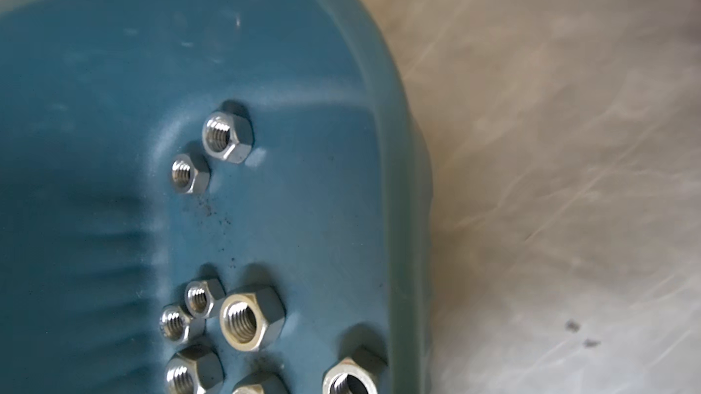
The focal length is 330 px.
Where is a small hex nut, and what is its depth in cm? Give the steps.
Position in the image: (192, 371)
Endpoints: (166, 391), (220, 364)
Size in the image = sqrt((220 - 166)**2 + (391 - 364)**2) = 60 px
True size ~ 2.7 cm
Depth = focal length * true size / size in the image = 330 * 2.7 / 60 = 14.9 cm
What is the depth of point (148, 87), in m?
0.132
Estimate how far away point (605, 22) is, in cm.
12.6
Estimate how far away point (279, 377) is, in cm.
15.0
